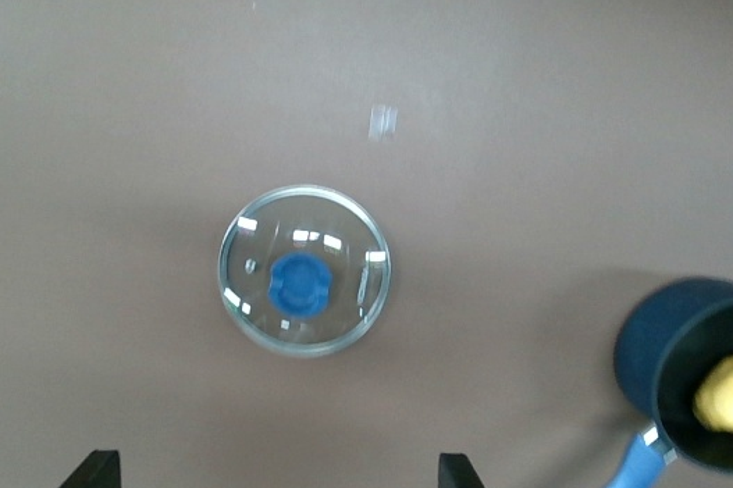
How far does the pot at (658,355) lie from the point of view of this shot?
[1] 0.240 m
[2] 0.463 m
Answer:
[2]
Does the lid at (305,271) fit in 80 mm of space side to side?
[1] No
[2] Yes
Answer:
[1]
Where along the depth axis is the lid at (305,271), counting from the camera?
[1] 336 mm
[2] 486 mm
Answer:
[2]
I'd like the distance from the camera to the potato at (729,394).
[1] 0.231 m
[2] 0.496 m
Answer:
[2]
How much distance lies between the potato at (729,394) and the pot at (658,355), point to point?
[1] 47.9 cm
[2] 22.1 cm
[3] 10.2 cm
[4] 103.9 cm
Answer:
[3]
